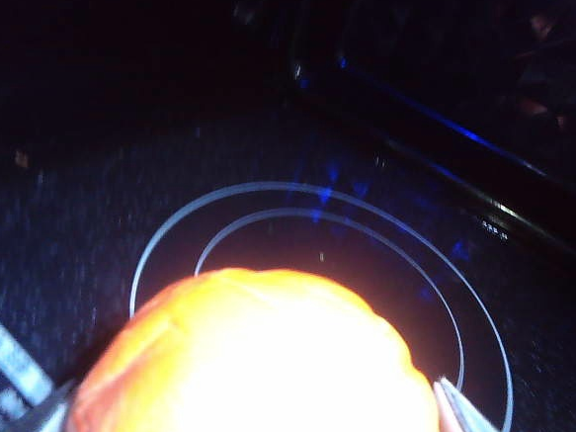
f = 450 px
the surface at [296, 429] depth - 2.7 in.
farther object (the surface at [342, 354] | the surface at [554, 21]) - The surface at [554, 21].
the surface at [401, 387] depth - 3.2 in.
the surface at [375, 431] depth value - 2.9 in.
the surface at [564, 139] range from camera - 11.0 in.
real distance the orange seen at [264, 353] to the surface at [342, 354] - 0.6 in.
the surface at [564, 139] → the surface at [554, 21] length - 2.8 in.
